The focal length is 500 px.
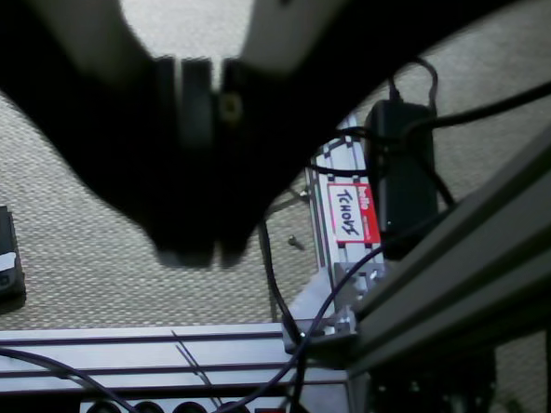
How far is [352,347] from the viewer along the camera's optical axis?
20.88 inches

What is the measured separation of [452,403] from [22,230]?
0.512 m

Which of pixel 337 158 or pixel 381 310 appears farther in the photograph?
pixel 337 158

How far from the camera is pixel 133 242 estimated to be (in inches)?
23.97

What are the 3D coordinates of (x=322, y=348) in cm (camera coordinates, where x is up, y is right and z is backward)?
(-14.5, 4.7, -53.2)

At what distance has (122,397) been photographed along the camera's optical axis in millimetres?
489

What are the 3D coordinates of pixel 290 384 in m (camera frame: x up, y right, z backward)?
(-0.183, 0.014, -0.532)

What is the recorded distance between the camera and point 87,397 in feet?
1.586

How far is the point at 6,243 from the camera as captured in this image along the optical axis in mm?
548

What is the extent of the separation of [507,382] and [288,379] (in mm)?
279

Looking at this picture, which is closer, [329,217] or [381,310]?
[381,310]

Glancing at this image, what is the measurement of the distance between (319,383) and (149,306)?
20.6 cm

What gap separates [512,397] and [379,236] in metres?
0.230

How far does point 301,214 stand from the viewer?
2.196 ft

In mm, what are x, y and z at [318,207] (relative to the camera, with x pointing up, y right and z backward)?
(-2, 54, -646)

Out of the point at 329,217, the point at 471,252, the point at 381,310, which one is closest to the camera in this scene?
the point at 471,252

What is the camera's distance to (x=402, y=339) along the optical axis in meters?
0.422

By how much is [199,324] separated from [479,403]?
290 millimetres

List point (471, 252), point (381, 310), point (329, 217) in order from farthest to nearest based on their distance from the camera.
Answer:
point (329, 217), point (381, 310), point (471, 252)

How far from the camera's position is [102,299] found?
57.1 centimetres

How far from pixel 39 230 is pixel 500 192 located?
51.8 cm

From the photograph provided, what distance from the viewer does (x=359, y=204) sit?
0.652 m
